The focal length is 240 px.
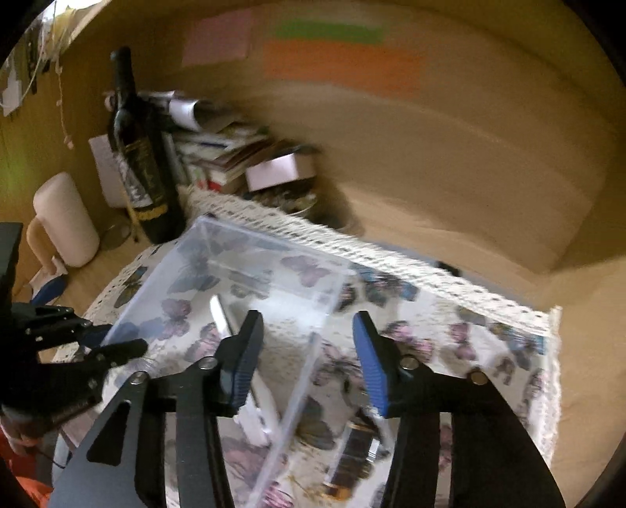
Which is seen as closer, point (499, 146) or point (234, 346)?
point (234, 346)

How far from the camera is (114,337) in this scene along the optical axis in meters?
0.142

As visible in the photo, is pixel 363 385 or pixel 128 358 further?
pixel 363 385

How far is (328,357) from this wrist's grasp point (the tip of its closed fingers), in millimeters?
111

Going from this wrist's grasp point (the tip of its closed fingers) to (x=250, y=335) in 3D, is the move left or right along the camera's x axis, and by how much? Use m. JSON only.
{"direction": "left", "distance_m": 0.024}

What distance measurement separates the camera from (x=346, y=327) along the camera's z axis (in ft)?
0.803

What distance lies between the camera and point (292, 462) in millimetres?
148

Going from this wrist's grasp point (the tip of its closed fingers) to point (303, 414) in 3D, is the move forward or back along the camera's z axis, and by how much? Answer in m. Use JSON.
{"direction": "forward", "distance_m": 0.052}

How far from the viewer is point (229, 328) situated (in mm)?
198

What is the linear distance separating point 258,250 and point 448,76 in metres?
0.294

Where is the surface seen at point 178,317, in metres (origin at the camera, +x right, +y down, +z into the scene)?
(-0.141, 0.064, 0.233)

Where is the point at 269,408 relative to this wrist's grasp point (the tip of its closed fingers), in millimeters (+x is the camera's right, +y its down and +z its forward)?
(-29, 75, 24)

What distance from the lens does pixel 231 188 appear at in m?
0.306

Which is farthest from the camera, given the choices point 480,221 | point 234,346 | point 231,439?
point 480,221

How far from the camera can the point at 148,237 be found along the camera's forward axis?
306 mm

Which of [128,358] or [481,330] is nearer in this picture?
[128,358]

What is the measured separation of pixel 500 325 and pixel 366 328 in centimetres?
28.3

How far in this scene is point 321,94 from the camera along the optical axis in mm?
262

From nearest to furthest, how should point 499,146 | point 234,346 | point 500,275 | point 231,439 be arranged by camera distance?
point 234,346
point 231,439
point 499,146
point 500,275

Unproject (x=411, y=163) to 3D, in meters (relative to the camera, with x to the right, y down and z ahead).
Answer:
(0.137, -0.125, 0.276)

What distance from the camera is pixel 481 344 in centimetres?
22.7

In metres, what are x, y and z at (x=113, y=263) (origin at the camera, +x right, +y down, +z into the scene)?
(-0.299, 0.007, 0.286)

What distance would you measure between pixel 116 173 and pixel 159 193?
0.142m

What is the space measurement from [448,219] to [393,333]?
184 millimetres

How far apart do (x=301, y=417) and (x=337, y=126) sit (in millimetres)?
336

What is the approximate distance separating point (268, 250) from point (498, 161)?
300mm

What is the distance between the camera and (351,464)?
0.474ft
